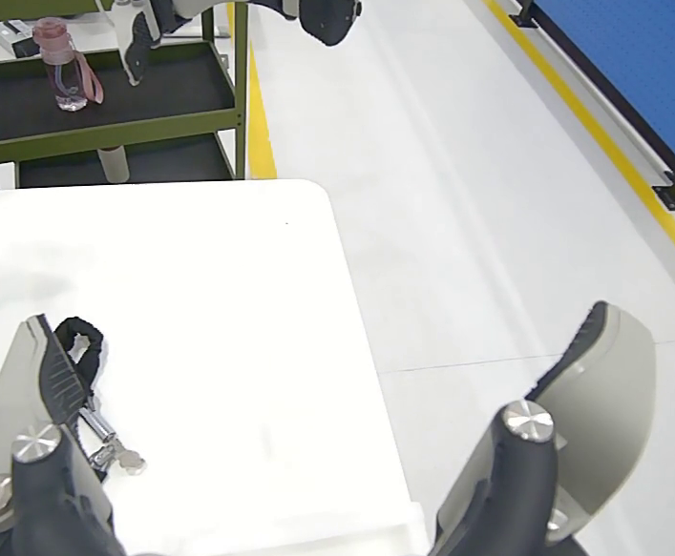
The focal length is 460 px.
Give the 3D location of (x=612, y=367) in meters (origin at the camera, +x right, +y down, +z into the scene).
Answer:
(0.051, 0.017, 0.087)

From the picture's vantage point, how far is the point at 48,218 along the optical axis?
2.182ft

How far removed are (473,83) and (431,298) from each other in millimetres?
1306

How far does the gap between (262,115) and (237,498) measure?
1.61 meters

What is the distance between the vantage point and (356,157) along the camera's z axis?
69.99 inches

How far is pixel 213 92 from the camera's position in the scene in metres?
1.17

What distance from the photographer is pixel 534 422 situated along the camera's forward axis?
8.0 centimetres

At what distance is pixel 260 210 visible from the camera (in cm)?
74.4

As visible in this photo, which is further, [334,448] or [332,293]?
[332,293]

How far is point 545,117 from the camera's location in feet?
7.12

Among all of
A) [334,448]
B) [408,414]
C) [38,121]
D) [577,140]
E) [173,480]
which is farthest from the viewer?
[577,140]

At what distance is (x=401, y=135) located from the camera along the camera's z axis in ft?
6.26

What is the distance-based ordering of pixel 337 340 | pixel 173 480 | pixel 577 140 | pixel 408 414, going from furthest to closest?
pixel 577 140, pixel 408 414, pixel 337 340, pixel 173 480

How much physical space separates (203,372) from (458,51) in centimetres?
236.1

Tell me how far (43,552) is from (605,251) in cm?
195.3

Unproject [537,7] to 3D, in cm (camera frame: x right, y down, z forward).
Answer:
(110.0, -150.3, 257.4)

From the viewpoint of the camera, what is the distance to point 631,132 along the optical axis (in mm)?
2205

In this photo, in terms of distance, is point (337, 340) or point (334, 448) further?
point (337, 340)

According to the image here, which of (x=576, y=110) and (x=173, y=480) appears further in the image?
(x=576, y=110)

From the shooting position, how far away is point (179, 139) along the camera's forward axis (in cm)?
137.7

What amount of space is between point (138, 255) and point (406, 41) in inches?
85.65

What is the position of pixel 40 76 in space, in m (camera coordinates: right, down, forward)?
(-0.778, -0.527, 1.112)

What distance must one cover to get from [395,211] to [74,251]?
1.18m
